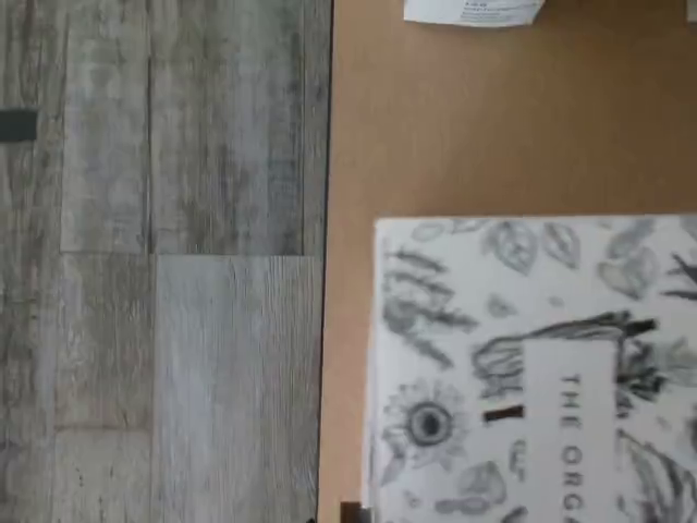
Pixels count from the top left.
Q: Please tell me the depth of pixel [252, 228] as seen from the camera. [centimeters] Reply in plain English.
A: The distance between the lens and pixel [252, 228] is 37.1 cm.
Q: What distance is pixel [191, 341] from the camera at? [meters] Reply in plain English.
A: Pixel [191, 341] sits 0.367 m from the camera.
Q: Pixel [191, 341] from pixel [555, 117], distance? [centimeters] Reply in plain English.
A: The direct distance between pixel [191, 341] and pixel [555, 117] works out to 22.3 cm.
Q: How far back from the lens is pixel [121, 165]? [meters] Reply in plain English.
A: Pixel [121, 165] appears at a camera distance of 0.372 m.
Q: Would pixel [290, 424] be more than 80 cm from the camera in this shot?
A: Nope.
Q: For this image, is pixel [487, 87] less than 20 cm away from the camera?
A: Nope.
